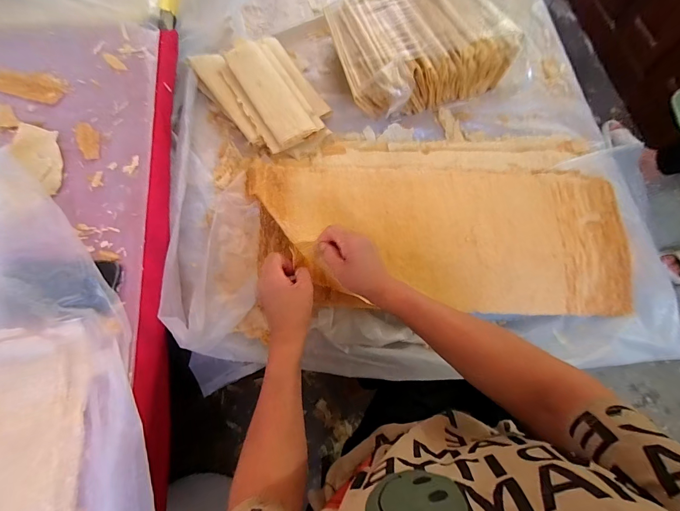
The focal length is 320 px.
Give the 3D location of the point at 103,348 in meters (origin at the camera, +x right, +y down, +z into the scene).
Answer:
(-0.293, 0.115, 0.401)

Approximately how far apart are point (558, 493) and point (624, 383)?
44.35 inches

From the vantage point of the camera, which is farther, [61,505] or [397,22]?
[397,22]

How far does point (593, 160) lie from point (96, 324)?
3.030ft

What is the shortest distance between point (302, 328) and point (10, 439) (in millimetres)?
360

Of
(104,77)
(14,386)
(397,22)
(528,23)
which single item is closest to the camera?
(14,386)

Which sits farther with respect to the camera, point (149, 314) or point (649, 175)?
point (649, 175)

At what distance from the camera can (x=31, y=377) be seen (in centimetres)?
39.8

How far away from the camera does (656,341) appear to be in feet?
1.839

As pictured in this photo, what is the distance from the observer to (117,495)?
351 mm

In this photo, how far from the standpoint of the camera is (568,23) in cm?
151.5

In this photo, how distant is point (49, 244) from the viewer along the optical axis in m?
0.426

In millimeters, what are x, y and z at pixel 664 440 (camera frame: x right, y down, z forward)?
(257, 147, 256)

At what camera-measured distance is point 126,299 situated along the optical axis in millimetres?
445

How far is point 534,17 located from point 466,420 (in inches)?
40.84

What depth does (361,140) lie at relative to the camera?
70.5cm

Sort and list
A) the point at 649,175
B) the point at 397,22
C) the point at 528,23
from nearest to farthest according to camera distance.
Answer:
the point at 397,22 → the point at 528,23 → the point at 649,175

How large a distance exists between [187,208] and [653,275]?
883 mm

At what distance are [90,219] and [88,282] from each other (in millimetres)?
129

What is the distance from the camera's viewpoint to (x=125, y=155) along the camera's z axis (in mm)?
528

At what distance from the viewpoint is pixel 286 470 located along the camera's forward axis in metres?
0.356

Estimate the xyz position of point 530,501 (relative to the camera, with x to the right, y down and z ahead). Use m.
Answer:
(0.132, 0.171, 0.225)

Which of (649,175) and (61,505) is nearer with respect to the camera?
(61,505)
